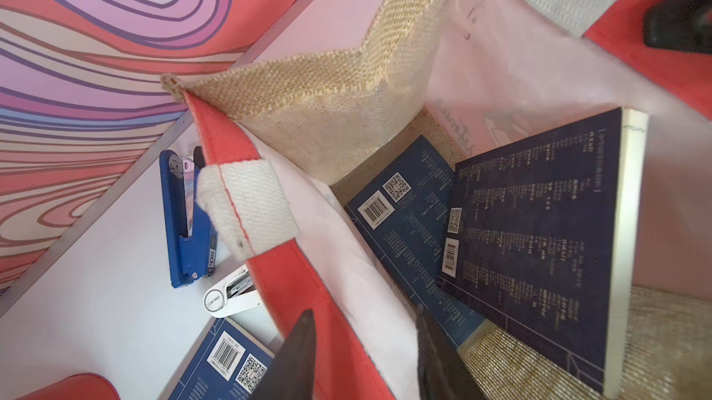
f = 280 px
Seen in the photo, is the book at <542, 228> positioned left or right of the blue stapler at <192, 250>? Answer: Right
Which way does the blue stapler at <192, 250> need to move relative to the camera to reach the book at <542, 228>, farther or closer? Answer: Closer
